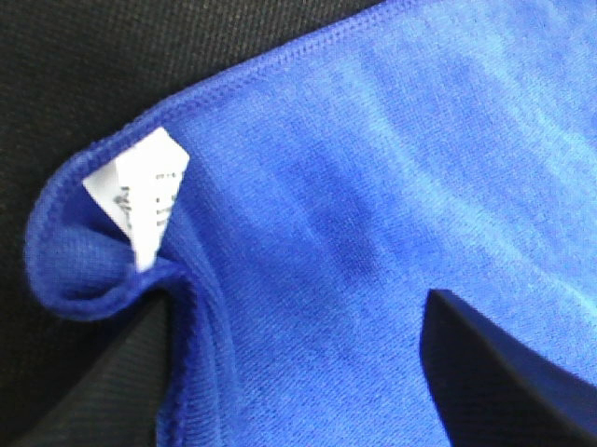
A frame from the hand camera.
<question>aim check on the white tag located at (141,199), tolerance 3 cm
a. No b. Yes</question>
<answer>a</answer>
